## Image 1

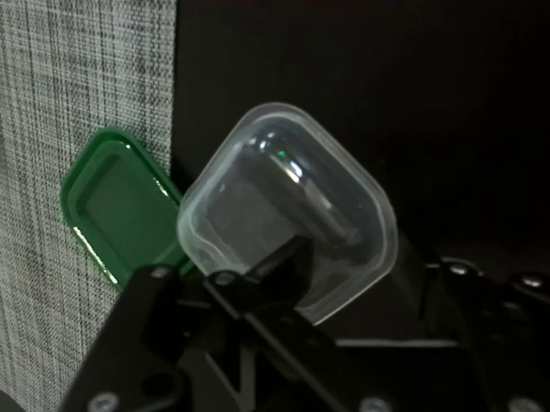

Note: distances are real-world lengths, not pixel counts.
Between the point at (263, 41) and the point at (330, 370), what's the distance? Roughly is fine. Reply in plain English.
distance from the point at (263, 41) to the point at (330, 370) is roughly 14 cm
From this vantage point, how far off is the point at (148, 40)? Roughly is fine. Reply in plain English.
The point at (148, 40) appears at a camera distance of 20 cm.
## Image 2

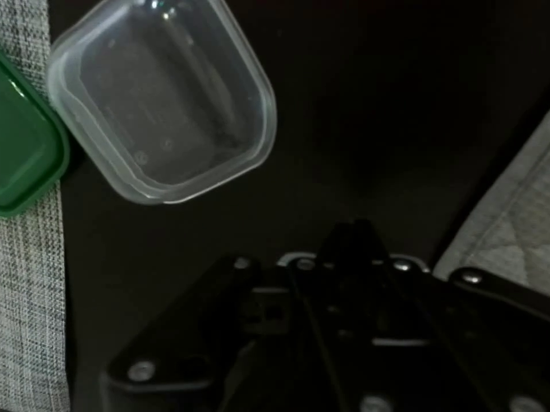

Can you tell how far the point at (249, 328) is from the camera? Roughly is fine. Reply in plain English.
The distance from the camera to the point at (249, 328) is 11 cm.
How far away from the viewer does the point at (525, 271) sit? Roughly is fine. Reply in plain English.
The z-distance from the camera to the point at (525, 271) is 19 cm.
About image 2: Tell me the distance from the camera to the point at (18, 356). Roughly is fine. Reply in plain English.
The image puts the point at (18, 356) at a depth of 31 cm.
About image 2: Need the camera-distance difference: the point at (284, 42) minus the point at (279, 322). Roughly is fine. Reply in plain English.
The offset in depth of the point at (284, 42) relative to the point at (279, 322) is 5 cm.
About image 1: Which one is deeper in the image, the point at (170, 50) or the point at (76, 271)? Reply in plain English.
Between the point at (76, 271) and the point at (170, 50), the greater distance from the camera belongs to the point at (76, 271).
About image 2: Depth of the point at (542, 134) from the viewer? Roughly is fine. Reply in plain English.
The depth of the point at (542, 134) is 16 cm.
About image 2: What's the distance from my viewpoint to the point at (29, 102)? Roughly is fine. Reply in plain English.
The point at (29, 102) is at a depth of 21 cm.
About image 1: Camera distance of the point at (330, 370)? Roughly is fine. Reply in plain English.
In camera coordinates, the point at (330, 370) has a depth of 8 cm.
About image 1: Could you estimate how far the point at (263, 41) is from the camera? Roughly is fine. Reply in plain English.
Relative to the camera, the point at (263, 41) sits at a depth of 18 cm.
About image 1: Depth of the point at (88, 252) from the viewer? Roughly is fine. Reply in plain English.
From the lens, the point at (88, 252) is about 27 cm away.
